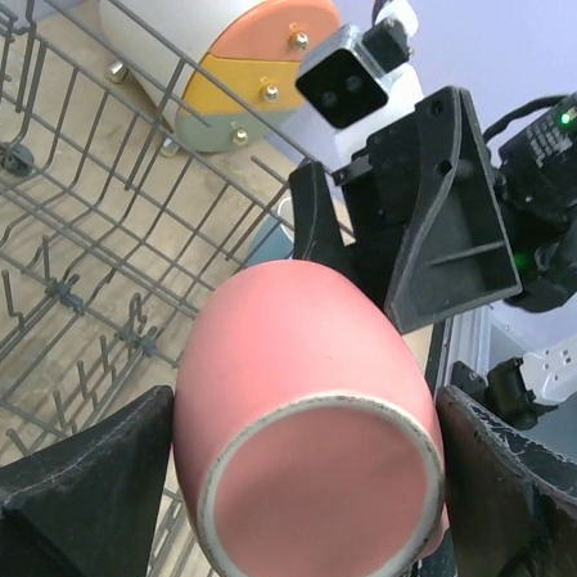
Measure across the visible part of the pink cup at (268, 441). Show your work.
Actual size ≈ 6.4 cm
Endpoints: (176, 465), (432, 401)
Size in pixels = √((432 - 176)² + (465 - 401)²) = 264 px
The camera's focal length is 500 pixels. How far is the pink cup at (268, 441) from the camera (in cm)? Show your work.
Depth = focal length · actual size / size in pixels = 500 · 6.4 / 264 = 12.1 cm
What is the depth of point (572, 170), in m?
0.282
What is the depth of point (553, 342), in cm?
97.3
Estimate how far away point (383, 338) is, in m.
0.131
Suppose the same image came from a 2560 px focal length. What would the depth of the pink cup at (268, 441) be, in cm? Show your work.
Depth = focal length · actual size / size in pixels = 2560 · 6.4 / 264 = 62.1 cm
